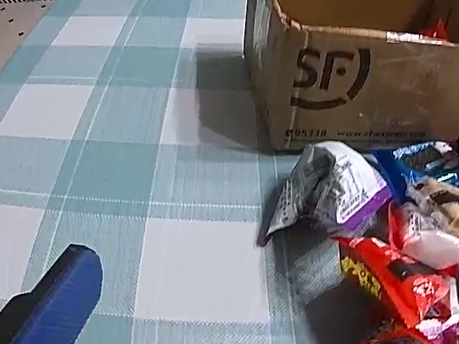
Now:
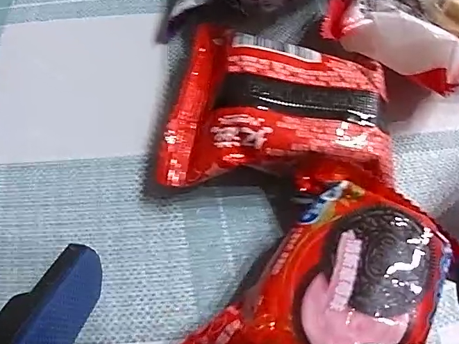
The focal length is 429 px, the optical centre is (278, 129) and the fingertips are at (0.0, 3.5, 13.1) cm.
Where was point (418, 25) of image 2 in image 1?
[438, 237]
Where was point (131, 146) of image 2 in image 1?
[244, 316]
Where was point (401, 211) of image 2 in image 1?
[418, 340]
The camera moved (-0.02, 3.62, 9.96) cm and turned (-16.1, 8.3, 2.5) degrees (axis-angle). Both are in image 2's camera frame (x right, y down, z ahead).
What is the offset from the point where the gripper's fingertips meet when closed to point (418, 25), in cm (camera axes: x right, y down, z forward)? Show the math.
In image 1: (438, 237)
Lens distortion: too large to triangulate
Depth by eye ≈ 14.8 cm
Right of the camera ≈ 5.1 cm
Down from the camera ≈ -3.8 cm
From the fingertips = (right, down, depth) − fingertips = (5.1, -3.8, 14.8) − (0.0, 3.5, 13.1) = (5.1, -7.3, 1.7) cm
Between the fingers? no
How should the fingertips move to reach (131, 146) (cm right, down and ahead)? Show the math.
In image 1: (244, 316)
Lens distortion: too large to triangulate
Depth by eye ≈ 14.4 cm
Right of the camera ≈ -5.1 cm
Down from the camera ≈ 0.6 cm
From the fingertips = (right, down, depth) − fingertips = (-5.1, 0.6, 14.4) − (0.0, 3.5, 13.1) = (-5.1, -2.9, 1.3) cm
Between the fingers? no
